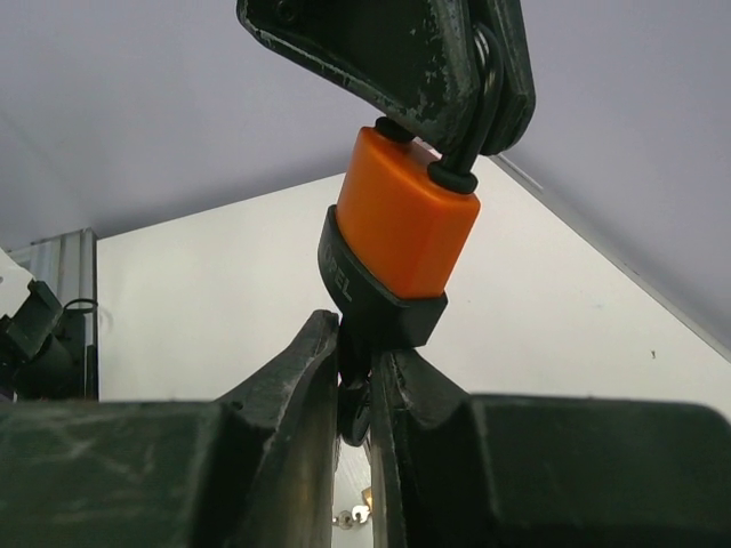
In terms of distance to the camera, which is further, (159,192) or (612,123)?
(159,192)

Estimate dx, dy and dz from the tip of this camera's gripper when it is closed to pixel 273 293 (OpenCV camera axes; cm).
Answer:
(-11.7, 1.3, 45.4)

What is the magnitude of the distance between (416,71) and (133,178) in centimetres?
73.5

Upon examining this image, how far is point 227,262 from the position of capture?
64.8 centimetres

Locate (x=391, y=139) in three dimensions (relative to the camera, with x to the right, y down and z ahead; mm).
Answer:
(7, -32, 109)

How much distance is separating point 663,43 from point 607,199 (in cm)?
21.6

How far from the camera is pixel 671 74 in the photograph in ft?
1.69

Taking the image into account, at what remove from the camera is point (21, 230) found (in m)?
0.70

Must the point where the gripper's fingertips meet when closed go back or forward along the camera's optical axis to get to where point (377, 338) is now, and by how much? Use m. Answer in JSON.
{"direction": "back", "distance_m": 0.034}

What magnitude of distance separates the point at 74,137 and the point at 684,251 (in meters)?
0.85

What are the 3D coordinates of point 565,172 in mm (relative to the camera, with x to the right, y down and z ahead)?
(329, -158, 722)

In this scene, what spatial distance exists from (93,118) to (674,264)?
0.83 metres

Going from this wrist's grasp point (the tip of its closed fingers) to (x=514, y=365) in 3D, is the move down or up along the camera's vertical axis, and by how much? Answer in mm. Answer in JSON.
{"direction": "down", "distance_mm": 92}

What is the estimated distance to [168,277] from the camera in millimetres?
630

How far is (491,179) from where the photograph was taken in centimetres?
76.2

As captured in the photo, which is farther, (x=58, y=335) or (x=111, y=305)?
(x=111, y=305)

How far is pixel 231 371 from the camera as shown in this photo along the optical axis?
52.5 cm

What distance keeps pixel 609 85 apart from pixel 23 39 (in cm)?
74.5

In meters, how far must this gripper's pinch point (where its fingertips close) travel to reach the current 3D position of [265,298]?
0.47

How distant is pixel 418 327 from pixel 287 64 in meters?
0.68

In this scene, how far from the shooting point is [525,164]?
79.7 centimetres

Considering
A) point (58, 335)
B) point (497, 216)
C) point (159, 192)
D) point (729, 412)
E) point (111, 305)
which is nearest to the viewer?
point (729, 412)

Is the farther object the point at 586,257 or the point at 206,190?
the point at 206,190

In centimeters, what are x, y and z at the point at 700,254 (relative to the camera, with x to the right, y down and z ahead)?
(42.4, -2.1, 55.6)

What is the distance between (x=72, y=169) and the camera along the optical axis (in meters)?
0.67

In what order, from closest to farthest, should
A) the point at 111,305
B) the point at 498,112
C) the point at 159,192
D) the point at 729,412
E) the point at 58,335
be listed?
the point at 498,112 < the point at 729,412 < the point at 58,335 < the point at 111,305 < the point at 159,192

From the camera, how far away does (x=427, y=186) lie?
9.9 centimetres
